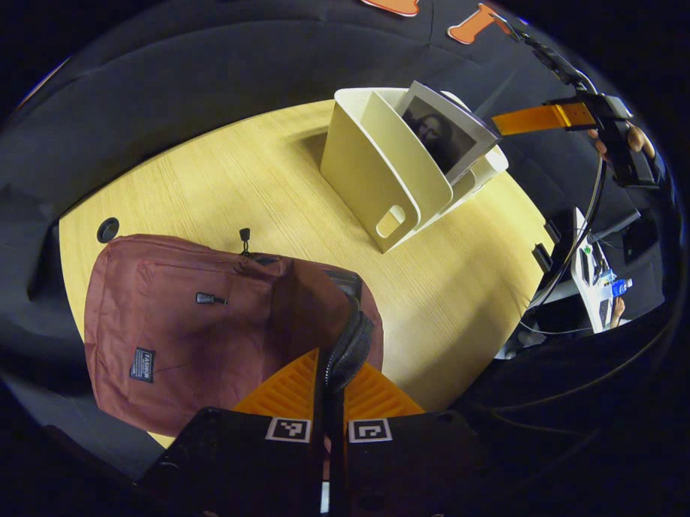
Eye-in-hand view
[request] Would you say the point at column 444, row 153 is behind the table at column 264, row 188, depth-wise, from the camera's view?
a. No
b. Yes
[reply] a
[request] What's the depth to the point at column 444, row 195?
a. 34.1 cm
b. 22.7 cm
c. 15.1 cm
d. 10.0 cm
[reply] a
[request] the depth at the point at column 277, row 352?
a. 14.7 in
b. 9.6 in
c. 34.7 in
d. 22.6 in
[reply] b
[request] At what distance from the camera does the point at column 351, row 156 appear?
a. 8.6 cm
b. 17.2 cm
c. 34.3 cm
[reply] c
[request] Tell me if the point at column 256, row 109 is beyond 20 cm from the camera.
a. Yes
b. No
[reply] a
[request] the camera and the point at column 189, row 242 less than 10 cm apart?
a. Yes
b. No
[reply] b
